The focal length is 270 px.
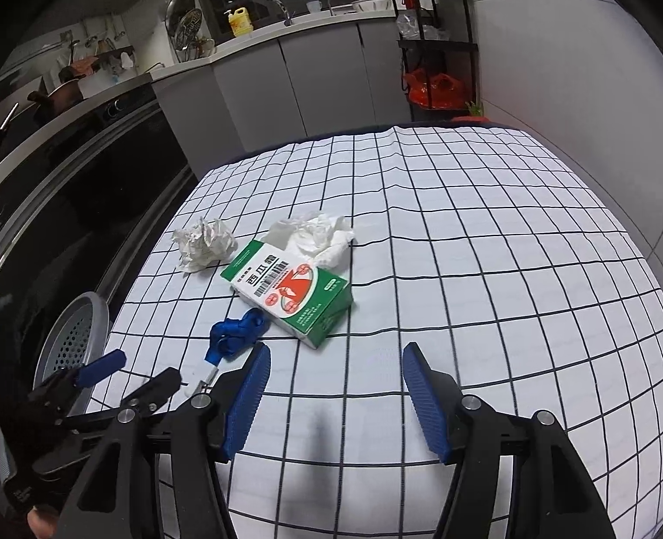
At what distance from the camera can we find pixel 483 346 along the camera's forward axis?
0.16 meters

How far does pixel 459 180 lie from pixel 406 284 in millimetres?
185

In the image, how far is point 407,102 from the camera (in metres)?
1.08

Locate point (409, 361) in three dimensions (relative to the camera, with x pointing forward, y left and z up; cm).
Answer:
(10.8, -3.4, -3.9)

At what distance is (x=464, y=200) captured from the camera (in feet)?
0.90

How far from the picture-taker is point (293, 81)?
1.04 m

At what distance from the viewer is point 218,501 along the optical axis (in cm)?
3.8

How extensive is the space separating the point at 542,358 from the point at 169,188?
980 mm

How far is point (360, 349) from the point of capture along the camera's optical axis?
0.606 feet

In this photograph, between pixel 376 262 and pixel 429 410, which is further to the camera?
pixel 376 262

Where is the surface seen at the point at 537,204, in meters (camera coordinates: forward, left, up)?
(0.245, -0.245, 0.082)

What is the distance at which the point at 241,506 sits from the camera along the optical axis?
11.9cm

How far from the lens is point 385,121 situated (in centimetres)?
117.2

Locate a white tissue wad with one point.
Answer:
(317, 236)

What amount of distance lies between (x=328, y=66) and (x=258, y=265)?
1198 millimetres

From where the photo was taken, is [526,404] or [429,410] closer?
[429,410]

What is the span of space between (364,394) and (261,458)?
0.281 ft

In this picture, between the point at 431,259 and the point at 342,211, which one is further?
the point at 342,211
